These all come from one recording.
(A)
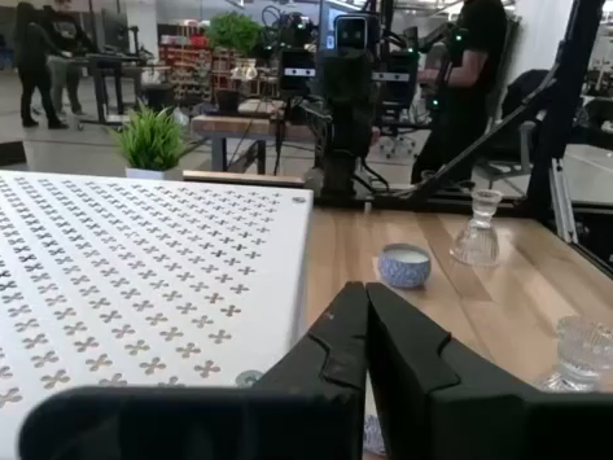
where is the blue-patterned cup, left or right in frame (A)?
right

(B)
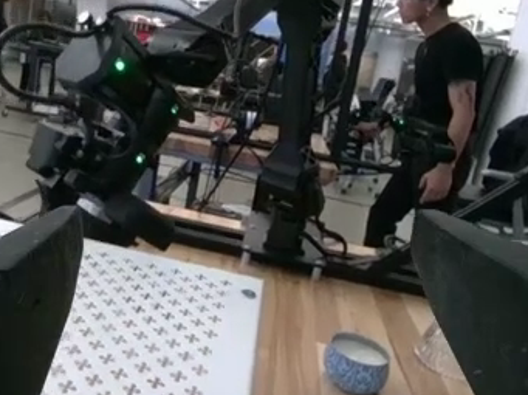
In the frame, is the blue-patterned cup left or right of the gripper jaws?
right

